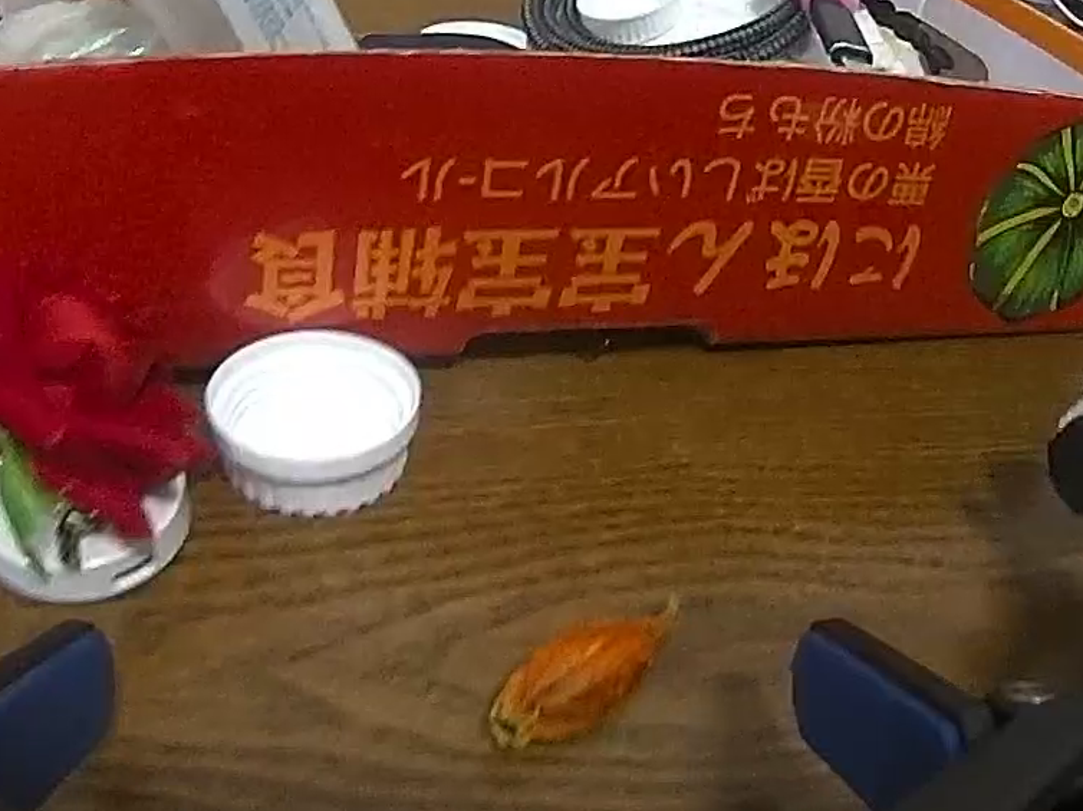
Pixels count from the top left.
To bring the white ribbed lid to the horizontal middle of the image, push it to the right.
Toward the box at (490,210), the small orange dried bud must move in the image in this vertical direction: up.
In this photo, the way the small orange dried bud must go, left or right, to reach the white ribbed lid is left.
